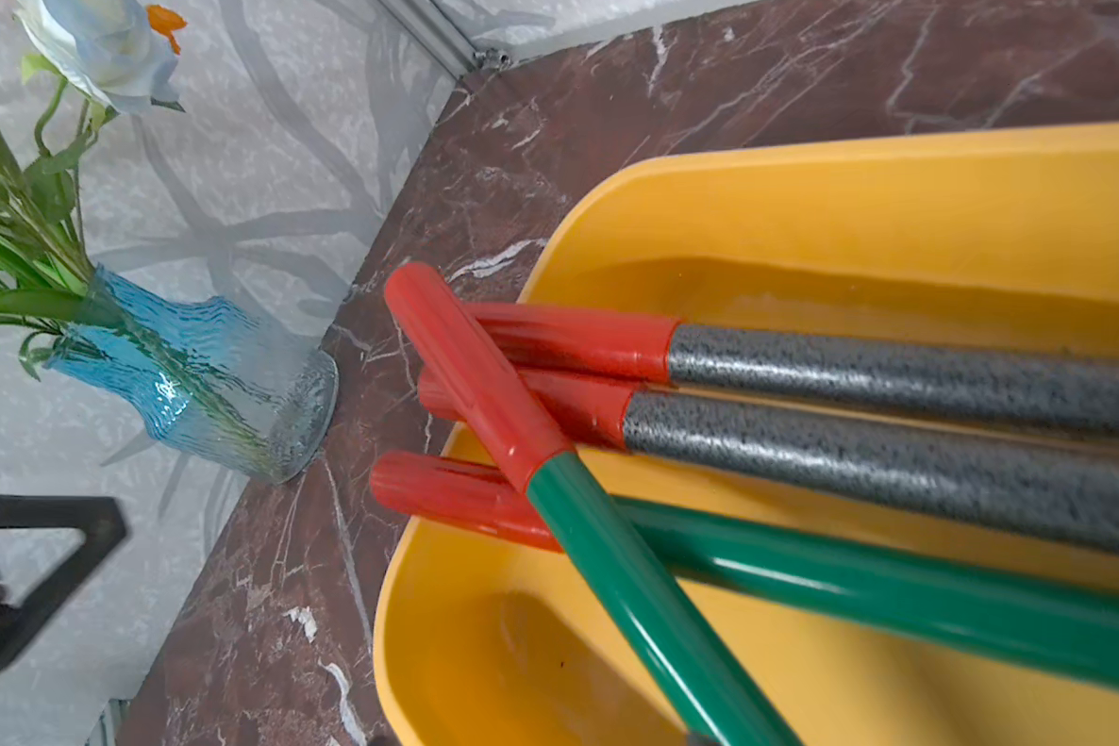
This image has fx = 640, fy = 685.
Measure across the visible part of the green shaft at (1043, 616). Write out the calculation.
True size ~ 2.0 cm
Opposite edges: (1031, 667), (1052, 583)
Size in pixels = sqrt((1052 - 1031)**2 + (667 - 583)**2) = 87 px
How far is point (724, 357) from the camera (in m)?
0.21
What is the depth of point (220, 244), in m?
0.61
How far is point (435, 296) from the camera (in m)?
0.26
